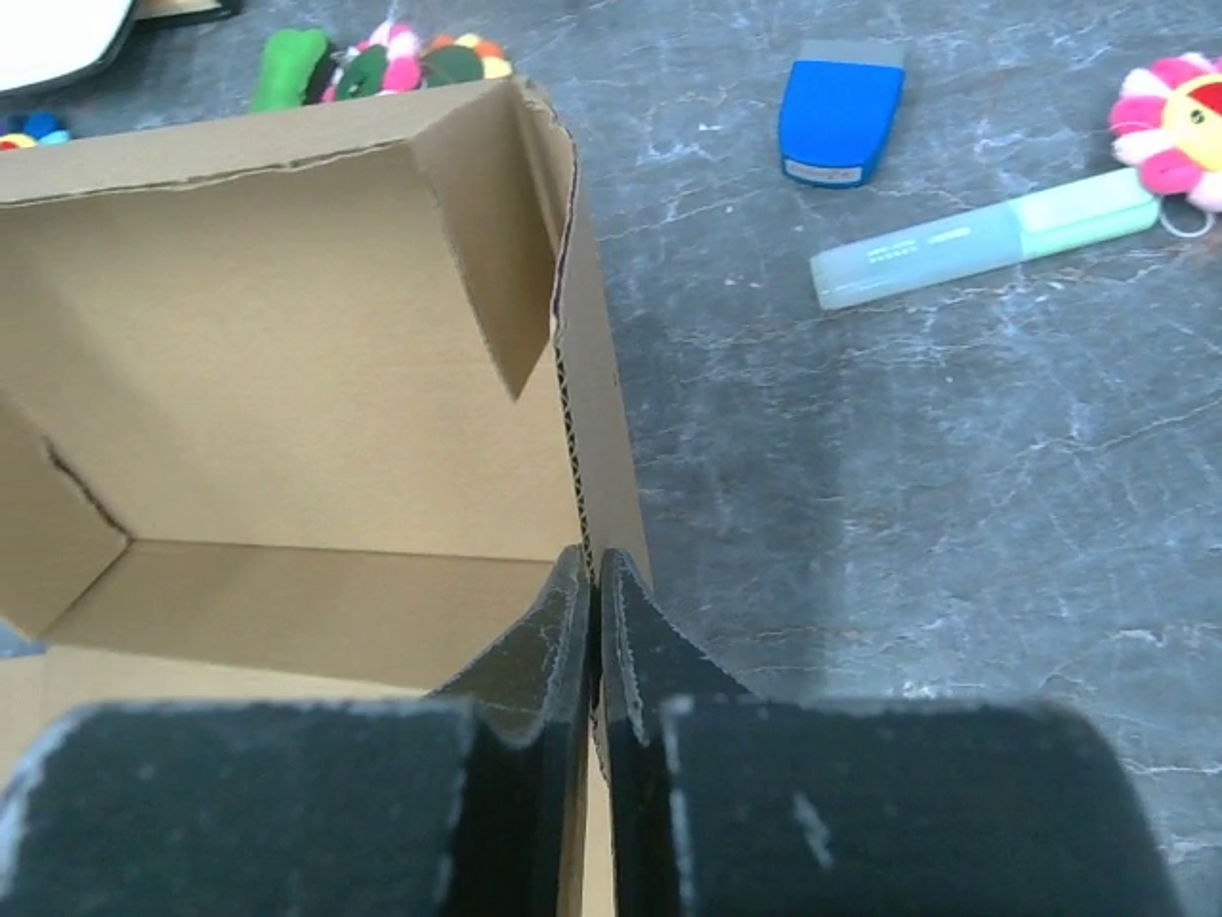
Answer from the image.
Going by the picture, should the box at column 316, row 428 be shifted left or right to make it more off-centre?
left
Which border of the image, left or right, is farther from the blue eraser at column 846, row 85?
left
